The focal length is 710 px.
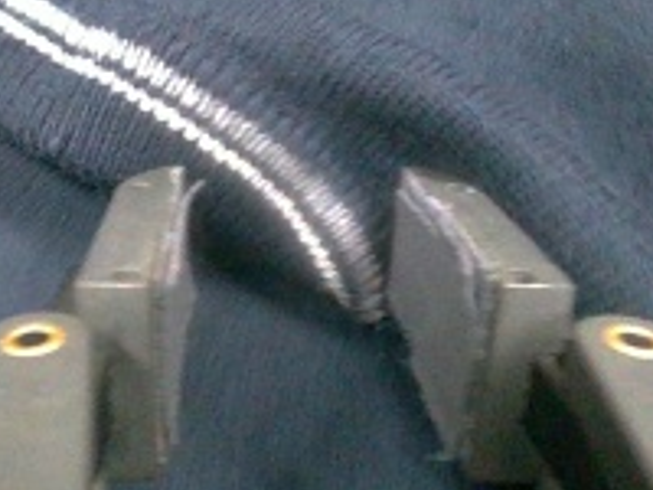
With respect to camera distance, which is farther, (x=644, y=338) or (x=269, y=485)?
(x=269, y=485)

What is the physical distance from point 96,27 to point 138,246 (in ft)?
0.147

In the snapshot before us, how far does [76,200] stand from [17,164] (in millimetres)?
12

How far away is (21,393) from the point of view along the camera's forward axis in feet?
0.199

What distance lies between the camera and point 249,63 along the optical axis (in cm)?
10.8

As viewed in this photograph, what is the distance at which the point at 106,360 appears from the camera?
0.073m

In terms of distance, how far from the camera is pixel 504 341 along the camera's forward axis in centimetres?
7.8

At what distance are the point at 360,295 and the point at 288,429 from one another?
2.1 cm

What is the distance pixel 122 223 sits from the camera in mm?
85

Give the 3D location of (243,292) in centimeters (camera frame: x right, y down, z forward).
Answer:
(-1.3, 0.7, 11.1)

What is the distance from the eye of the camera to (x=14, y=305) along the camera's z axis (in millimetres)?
104

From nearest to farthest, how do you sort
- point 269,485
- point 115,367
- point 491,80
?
1. point 115,367
2. point 269,485
3. point 491,80

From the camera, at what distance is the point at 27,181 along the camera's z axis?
4.52 inches

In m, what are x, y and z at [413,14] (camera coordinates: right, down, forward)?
(0.017, -0.047, 0.146)

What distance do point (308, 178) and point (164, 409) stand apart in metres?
0.041

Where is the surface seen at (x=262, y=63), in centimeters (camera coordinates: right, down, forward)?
(-1.0, -2.8, 10.8)

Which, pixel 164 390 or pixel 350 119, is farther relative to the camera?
pixel 350 119

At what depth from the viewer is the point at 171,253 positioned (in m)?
0.081

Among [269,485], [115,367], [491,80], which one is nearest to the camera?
[115,367]

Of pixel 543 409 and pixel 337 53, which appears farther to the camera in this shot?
pixel 337 53

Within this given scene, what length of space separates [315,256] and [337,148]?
1.7 centimetres

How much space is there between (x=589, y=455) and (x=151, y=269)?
46mm

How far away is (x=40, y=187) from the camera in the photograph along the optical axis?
11.5 centimetres
